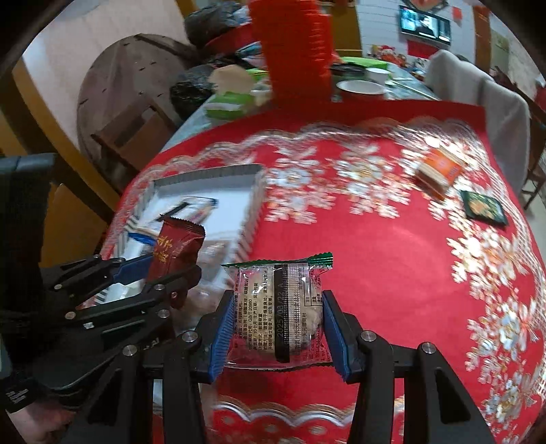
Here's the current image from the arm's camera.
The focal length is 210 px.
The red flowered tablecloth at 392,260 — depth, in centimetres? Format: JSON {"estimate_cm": 20}
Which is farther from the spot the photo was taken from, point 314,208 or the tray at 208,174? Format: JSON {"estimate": "tray at 208,174"}
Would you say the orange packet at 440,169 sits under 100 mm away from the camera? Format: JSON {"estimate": false}
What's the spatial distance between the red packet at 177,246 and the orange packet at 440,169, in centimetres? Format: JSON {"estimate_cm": 34}
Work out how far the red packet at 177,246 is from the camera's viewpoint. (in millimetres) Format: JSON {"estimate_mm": 139}
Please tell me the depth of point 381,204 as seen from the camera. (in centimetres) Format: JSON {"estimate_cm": 24}
